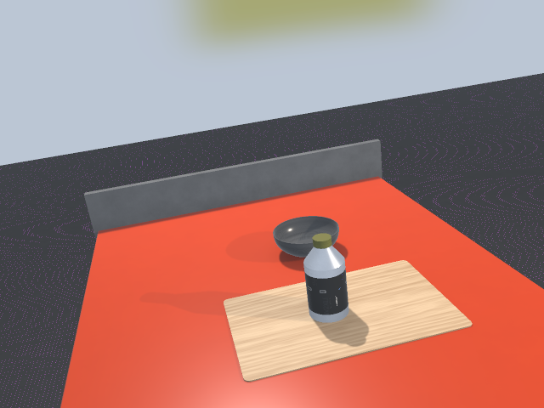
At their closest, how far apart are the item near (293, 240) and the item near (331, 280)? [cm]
Approximately 13.8 cm.
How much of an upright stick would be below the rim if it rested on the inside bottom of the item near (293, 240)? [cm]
Approximately 4.3 cm.
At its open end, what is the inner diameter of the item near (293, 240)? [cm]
Approximately 13.5 cm.
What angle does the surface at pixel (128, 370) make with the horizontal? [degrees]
Approximately 0°.
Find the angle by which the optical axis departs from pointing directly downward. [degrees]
Approximately 69°.
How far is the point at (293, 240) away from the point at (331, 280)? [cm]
Approximately 32.1 cm.
